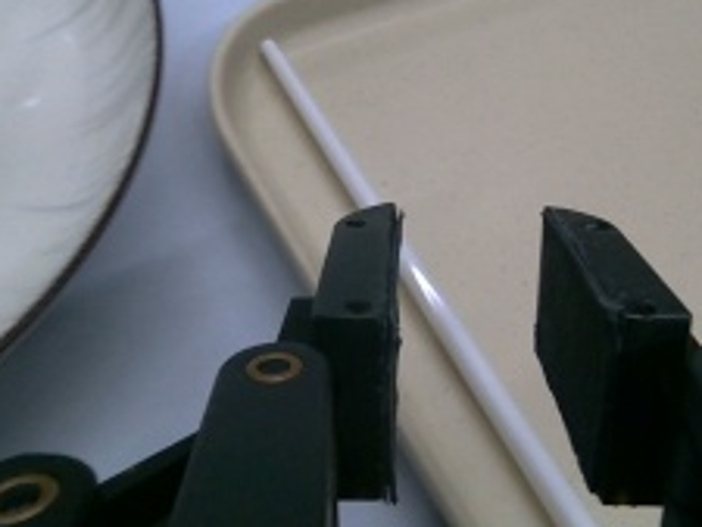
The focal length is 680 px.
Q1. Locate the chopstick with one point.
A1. x=494, y=400

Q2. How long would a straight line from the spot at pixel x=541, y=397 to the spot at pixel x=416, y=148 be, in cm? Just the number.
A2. 6.6

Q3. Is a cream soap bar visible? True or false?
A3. false

